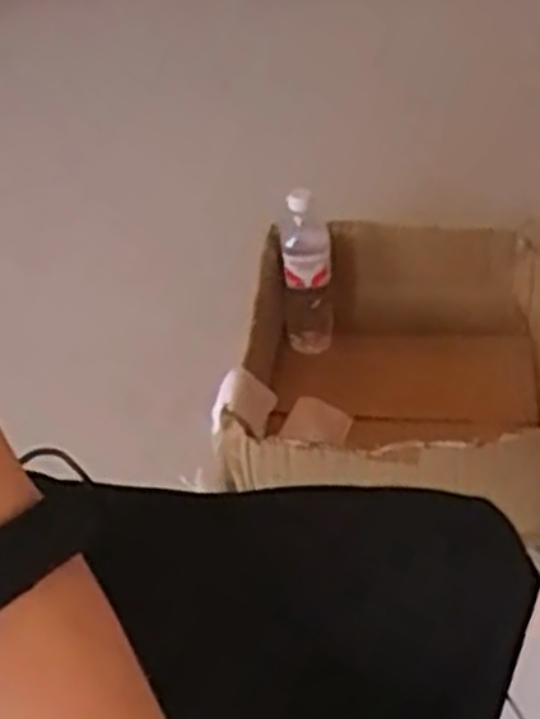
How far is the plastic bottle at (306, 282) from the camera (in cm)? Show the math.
Edges: (304, 188), (307, 355)
Physical span ≈ 21.9 cm
Span in the image = √((307 − 304)² + (355 − 188)²) = 167 px
Focal length ≈ 980 px
Distance = focal length × physical span ÷ span in the image = 980 × 21.9 ÷ 167 = 128.5 cm
